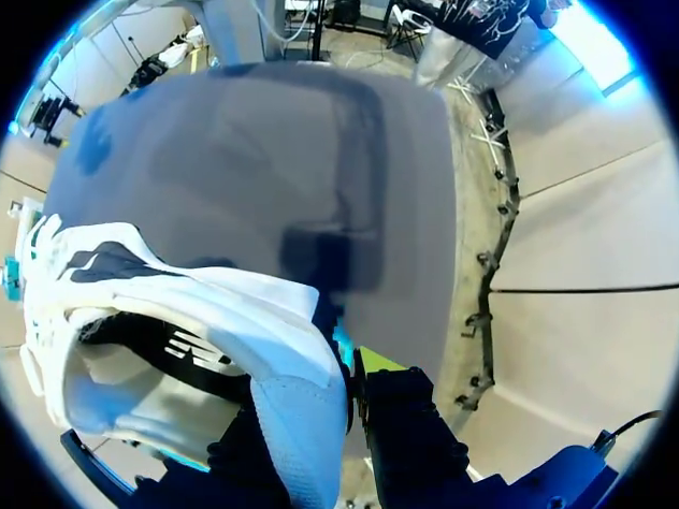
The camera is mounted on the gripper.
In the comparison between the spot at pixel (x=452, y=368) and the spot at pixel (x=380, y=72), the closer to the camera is the spot at pixel (x=380, y=72).
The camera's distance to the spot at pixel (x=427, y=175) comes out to 46 centimeters.
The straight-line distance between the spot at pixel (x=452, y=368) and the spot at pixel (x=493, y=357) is 29 centimeters.
